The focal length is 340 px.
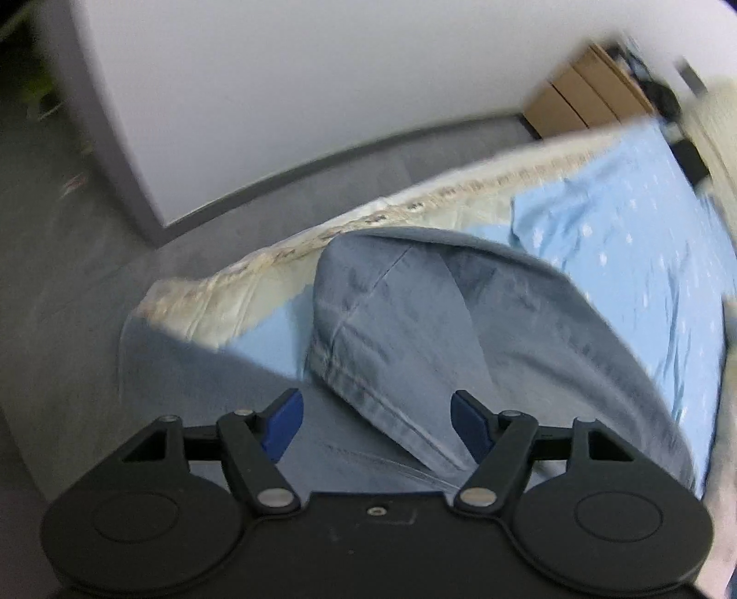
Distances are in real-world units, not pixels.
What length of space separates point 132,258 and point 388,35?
87.6cm

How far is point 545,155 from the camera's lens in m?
0.519

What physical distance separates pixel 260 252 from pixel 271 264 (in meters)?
0.027

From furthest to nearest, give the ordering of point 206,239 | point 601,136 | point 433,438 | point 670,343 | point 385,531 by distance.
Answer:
point 206,239, point 601,136, point 670,343, point 433,438, point 385,531

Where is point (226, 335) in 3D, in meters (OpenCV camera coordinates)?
(-0.139, 0.016, 0.288)

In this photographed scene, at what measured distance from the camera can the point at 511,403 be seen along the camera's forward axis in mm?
343

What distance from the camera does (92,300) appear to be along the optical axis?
2.328 ft

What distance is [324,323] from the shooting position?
264 millimetres

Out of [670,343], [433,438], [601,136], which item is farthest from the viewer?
[601,136]

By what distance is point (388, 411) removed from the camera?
0.243 metres

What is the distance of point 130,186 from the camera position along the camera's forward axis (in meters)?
0.538

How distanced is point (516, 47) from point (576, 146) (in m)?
0.534

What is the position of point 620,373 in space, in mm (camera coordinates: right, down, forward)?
(346, 80, 396)

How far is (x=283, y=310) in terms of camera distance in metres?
0.310

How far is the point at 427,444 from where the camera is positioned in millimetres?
244

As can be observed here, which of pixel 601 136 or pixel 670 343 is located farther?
pixel 601 136

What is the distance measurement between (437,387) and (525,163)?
0.436 m

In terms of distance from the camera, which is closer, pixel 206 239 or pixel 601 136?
pixel 601 136

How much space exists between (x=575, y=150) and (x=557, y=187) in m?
0.188

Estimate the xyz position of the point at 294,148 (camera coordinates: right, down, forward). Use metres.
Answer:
(-0.231, -0.458, 0.820)

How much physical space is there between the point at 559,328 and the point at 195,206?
34.72 inches

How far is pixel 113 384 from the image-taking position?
687 millimetres

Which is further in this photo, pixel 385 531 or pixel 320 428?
pixel 320 428
